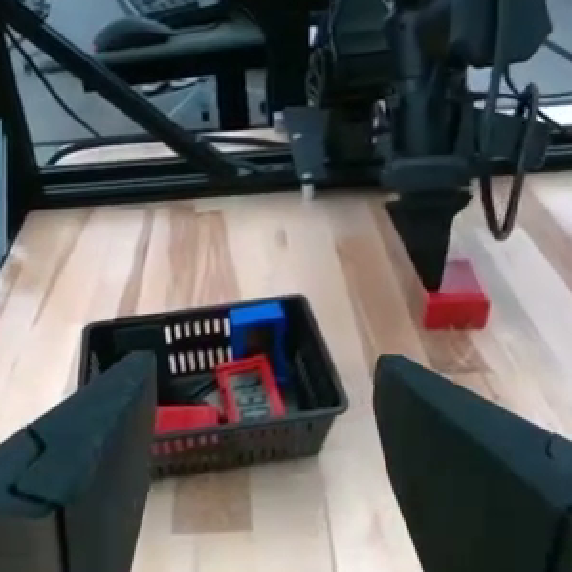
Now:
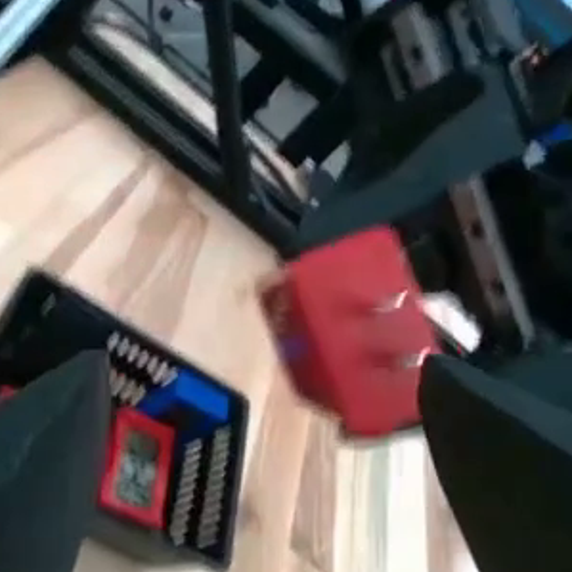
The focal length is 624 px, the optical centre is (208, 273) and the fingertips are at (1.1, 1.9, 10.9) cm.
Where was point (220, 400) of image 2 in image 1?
[270, 307]
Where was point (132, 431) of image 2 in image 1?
[233, 375]
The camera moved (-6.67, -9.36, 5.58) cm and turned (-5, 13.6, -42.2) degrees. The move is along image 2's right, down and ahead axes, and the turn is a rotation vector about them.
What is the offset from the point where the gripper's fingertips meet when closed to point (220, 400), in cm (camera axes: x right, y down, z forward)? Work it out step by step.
In image 1: (270, 307)
Lens distortion: small
Without the rotation = (270, 307) rotated by (5, -13.6, 42.2) degrees = (114, 238)
Shift in y = 238 − 400 = -162 px
Pixels from centre = 238 − 273 = -35 px
Depth = (focal length × move down − pixels from centre × move ahead) / shift = (624 × (-9.36) − (-35) × 5.58) / (-162) = (-5840.64 − (-195.3)) / (-162) = -5645.34 / (-162) = 34.8 cm
Right of the camera = (x − centre x) × depth / focal length = (220 − 208) × 34.8 / 624 = 0.7 cm
Down from the camera = (y − centre y) × depth / focal length = (400 − 273) × 34.8 / 624 = 7.1 cm
Offset = (right, down, depth) − fingertips = (0.7, 7.1, 34.8) − (1.1, 1.9, 10.9) = (-0.4, 5.2, 23.9) cm
Between the fingers? no
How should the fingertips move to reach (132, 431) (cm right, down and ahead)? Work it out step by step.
In image 1: (233, 375)
Lens distortion: small
Without the rotation = (233, 375) rotated by (5, -13.6, 42.2) degrees = (39, 264)
Shift in y = 264 − 431 = -167 px
Pixels from centre = 264 − 273 = -9 px
Depth = (focal length × move down − pixels from centre × move ahead) / shift = (624 × (-9.36) − (-9) × 5.58) / (-167) = (-5840.64 − (-50.22)) / (-167) = -5790.42 / (-167) = 34.7 cm
Right of the camera = (x − centre x) × depth / focal length = (132 − 208) × 34.7 / 624 = -4.2 cm
Down from the camera = (y − centre y) × depth / focal length = (431 − 273) × 34.7 / 624 = 8.8 cm
Offset = (right, down, depth) − fingertips = (-4.2, 8.8, 34.7) − (1.1, 1.9, 10.9) = (-5.3, 6.9, 23.8) cm
Between the fingers? no
